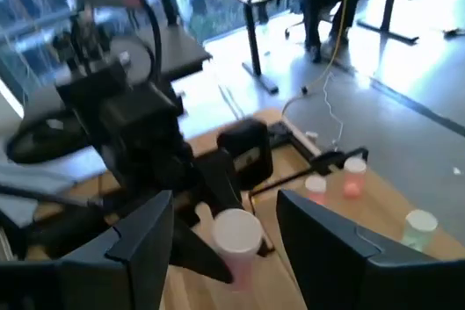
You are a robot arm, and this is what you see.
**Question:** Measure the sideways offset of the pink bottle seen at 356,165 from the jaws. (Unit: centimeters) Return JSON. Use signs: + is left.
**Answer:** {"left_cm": -19.9}

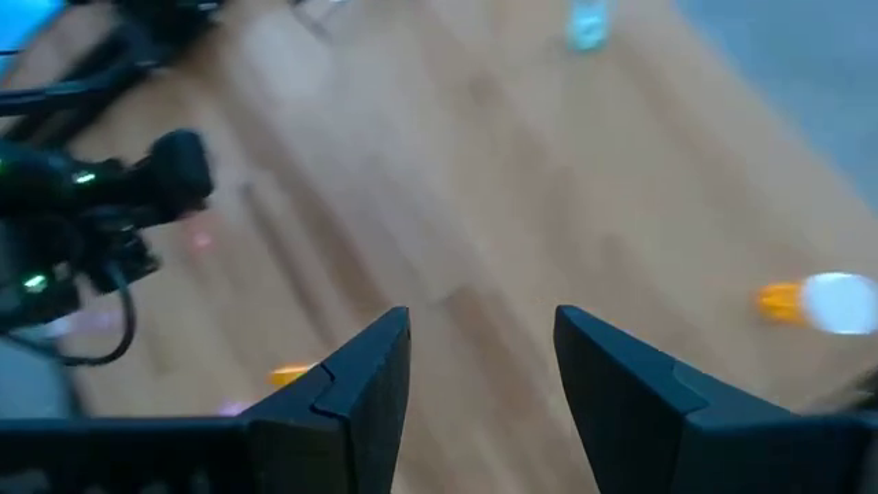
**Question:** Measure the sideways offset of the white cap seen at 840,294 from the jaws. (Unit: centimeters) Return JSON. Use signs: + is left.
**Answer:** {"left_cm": -17.0}

